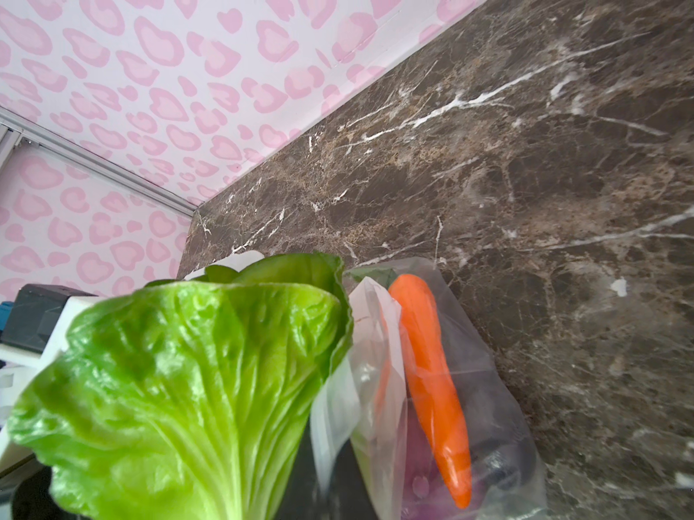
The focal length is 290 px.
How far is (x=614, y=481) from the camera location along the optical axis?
183mm

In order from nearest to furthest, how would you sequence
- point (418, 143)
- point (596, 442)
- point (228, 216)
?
point (596, 442) < point (418, 143) < point (228, 216)

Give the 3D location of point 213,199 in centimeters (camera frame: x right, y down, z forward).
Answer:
(-35.1, -14.8, 73.8)

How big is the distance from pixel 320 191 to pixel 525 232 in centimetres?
28.6

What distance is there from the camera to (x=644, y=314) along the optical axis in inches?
7.81

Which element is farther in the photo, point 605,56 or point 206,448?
point 605,56

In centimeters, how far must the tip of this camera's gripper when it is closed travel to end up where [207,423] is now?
3.5

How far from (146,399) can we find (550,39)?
0.408 m

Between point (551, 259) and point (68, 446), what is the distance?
0.290m

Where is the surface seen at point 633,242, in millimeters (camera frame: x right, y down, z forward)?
(191, -11, 213)

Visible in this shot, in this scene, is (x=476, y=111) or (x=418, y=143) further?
(x=418, y=143)

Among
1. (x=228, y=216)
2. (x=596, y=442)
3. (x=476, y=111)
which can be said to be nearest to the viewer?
(x=596, y=442)

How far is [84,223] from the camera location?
653mm

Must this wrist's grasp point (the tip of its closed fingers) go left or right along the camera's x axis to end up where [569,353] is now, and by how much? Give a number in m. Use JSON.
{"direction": "right", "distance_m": 0.161}

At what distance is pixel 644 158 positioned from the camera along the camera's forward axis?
0.225m

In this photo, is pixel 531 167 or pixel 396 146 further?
pixel 396 146

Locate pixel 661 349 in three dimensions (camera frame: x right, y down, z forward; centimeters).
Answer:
(18.6, 5.0, 19.0)

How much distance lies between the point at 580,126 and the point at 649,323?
15.2cm

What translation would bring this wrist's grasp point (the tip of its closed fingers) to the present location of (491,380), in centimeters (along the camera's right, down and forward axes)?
(11.6, 3.4, 13.4)

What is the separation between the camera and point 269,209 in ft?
1.773

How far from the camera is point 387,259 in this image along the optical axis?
33.3cm

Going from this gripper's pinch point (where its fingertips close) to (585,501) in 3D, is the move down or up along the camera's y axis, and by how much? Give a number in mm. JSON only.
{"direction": "down", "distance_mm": 85}

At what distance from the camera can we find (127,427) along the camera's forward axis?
7.9cm

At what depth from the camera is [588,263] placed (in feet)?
0.735

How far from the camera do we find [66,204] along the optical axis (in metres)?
0.631

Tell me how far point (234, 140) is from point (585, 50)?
1.878 ft

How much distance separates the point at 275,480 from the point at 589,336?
0.738ft
